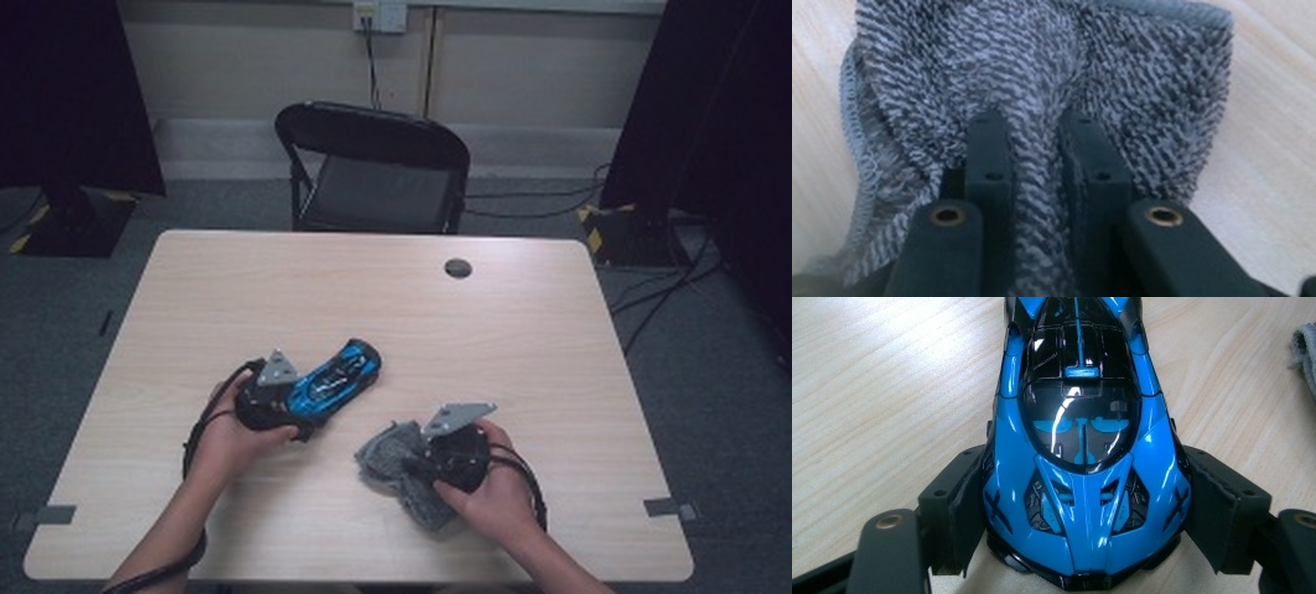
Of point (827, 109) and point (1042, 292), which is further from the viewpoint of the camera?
point (827, 109)

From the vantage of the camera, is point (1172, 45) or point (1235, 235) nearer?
point (1172, 45)

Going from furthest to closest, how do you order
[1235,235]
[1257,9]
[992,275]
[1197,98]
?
[1257,9] → [1235,235] → [1197,98] → [992,275]

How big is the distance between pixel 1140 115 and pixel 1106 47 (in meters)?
0.016

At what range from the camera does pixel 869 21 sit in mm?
86

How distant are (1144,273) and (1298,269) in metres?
0.075

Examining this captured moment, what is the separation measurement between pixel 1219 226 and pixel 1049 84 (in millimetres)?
64

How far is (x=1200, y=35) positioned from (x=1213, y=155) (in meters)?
0.048

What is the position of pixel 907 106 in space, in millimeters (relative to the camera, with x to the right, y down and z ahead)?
(-30, -9, 88)

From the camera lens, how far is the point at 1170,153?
0.096 m

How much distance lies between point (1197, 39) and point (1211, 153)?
0.155 ft

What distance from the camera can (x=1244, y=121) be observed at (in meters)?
0.134

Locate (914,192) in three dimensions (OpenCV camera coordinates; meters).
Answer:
(-0.028, 0.009, 0.088)

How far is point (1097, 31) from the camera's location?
9.4cm

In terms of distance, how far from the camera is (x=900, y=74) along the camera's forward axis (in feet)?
0.288

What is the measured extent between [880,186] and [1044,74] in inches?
1.61

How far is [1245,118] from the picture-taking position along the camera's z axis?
0.134 m

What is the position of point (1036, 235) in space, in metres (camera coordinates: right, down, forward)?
(-0.003, 0.015, 0.080)

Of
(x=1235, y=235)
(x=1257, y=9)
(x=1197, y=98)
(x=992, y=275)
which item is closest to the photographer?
(x=992, y=275)

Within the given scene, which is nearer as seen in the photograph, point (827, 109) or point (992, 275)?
point (992, 275)

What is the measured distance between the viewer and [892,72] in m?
0.087

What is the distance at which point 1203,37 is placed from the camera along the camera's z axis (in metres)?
0.091

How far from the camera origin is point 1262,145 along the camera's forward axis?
5.18 inches
